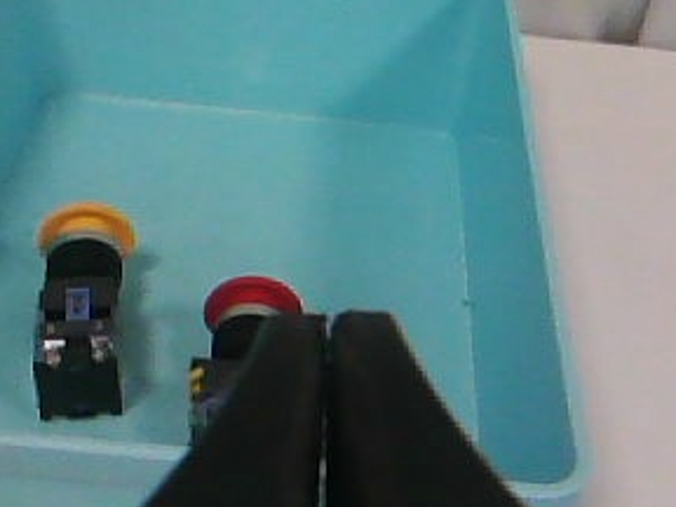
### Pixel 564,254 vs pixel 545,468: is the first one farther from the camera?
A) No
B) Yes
B

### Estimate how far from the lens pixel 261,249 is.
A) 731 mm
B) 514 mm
B

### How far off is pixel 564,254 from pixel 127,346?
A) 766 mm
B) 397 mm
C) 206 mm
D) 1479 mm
C

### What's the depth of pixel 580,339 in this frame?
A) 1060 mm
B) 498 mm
B

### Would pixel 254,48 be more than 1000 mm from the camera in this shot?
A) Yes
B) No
B

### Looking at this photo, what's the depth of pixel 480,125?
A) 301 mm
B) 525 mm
B

